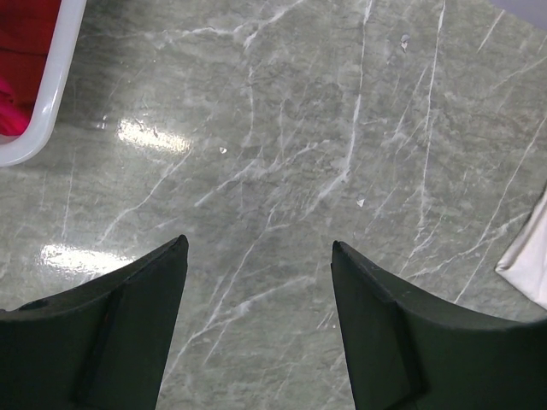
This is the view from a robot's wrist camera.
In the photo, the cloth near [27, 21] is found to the left of the gripper.
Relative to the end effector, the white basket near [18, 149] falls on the left.
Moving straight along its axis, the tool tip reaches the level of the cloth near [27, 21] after 15 cm.
